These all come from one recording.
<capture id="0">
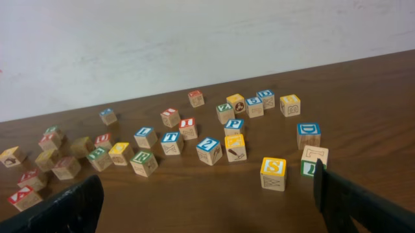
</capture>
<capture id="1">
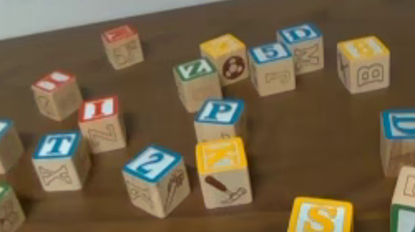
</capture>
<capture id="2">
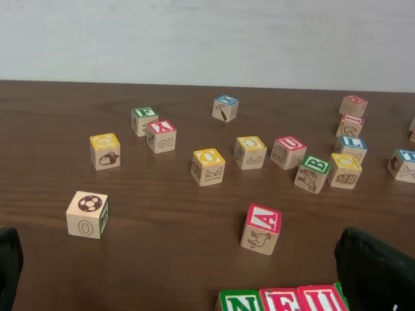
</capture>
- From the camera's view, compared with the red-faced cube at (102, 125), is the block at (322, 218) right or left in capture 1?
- Right
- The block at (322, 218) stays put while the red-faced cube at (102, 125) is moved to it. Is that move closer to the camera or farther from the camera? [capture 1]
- Closer
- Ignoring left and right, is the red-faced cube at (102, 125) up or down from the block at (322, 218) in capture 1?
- Up
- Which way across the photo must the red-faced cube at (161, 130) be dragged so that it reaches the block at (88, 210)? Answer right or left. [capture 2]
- Left
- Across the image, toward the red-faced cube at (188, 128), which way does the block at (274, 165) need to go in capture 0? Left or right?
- Left
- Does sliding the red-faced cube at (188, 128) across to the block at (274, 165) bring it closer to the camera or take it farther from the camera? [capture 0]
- Closer
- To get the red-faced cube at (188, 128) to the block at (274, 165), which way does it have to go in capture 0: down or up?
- Down
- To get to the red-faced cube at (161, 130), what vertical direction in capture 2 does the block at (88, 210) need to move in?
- Up
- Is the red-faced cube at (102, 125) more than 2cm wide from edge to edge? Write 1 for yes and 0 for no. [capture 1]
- 1
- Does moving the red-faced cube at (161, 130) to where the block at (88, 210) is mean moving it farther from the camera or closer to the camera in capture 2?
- Closer
